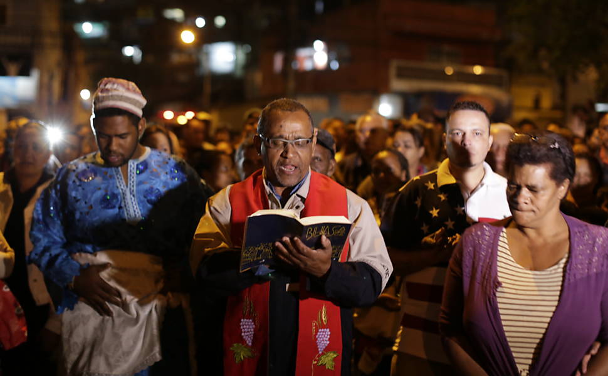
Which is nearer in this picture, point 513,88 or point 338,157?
point 338,157

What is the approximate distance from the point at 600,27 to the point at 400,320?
1575 cm

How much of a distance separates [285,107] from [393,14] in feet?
102

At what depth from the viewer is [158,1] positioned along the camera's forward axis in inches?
2124

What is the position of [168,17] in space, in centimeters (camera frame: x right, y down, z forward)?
(-1024, -1284, 5453)

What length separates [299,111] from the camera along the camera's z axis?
375 cm

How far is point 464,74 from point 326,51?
6900 millimetres

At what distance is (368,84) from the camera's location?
33594 mm

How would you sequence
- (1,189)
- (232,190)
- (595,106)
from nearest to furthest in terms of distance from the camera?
(232,190)
(1,189)
(595,106)

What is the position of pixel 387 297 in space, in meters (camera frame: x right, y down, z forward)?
(0.71, 0.93, 6.18)

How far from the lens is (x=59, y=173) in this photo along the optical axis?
469cm

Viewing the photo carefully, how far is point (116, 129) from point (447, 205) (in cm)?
212

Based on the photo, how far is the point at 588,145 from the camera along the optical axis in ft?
29.1

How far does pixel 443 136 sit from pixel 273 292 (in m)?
1.78

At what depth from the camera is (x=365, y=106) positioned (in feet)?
111

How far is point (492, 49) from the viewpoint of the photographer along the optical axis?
3828cm

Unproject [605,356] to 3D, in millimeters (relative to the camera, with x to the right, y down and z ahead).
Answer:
(1336, 747, 3207)

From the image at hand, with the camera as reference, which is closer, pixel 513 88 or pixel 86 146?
pixel 86 146

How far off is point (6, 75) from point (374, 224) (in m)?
31.7

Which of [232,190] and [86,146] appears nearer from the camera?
[232,190]

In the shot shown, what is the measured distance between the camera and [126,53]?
1959 inches

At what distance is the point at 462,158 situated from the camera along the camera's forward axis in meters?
4.49

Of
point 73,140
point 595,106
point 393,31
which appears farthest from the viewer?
point 393,31
